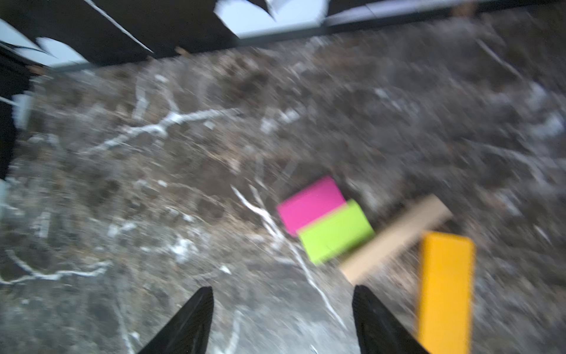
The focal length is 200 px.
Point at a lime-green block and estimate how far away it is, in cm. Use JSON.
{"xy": [329, 236], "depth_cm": 18.1}
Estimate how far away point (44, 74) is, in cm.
38.4
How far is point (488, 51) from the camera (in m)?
0.18
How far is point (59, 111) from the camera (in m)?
0.35
